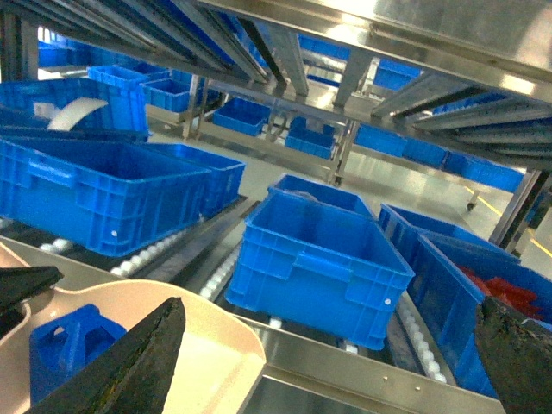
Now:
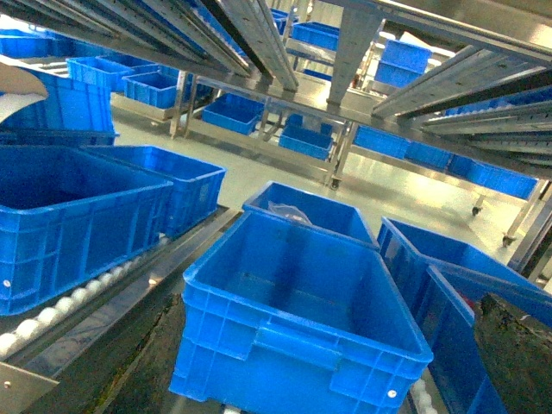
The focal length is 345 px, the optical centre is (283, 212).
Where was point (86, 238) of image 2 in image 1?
[158, 207]
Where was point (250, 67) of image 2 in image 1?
[268, 75]
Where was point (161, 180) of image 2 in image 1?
[201, 168]
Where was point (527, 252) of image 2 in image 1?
[503, 229]
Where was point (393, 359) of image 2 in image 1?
[388, 275]
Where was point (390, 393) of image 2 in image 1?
[386, 301]
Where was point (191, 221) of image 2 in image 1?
[220, 205]
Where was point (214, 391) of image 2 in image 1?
[264, 305]
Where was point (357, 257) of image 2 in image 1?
[361, 228]
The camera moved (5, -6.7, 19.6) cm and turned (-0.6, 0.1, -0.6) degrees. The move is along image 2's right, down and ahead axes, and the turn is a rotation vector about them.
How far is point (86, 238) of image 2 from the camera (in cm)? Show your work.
Same point in image 1: (158, 207)
Lens distortion: small
With the camera's turn undone = (158, 207) rotated by (0.6, -0.1, 0.6) degrees = (157, 202)
Parallax in x = 157 − 86 = 71 px
Pixels from centre = 157 − 283 = -126 px
Depth = (focal length × move right − pixels from centre × move ahead) / parallax = (345 × 5 − (-126) × 19.6) / 71 = (1725 − (-2469.6)) / 71 = 4194.6 / 71 = 59.1 cm
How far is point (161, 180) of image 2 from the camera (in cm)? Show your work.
Same point in image 1: (201, 168)
Lens distortion: small
With the camera's turn undone = (201, 168) rotated by (0.6, -0.1, 0.6) degrees = (201, 163)
Parallax in x = 201 − 161 = 40 px
Pixels from centre = 201 − 283 = -82 px
Depth = (focal length × move right − pixels from centre × move ahead) / parallax = (345 × 5 − (-82) × 19.6) / 40 = (1725 − (-1607.2)) / 40 = 3332.2 / 40 = 83.3 cm
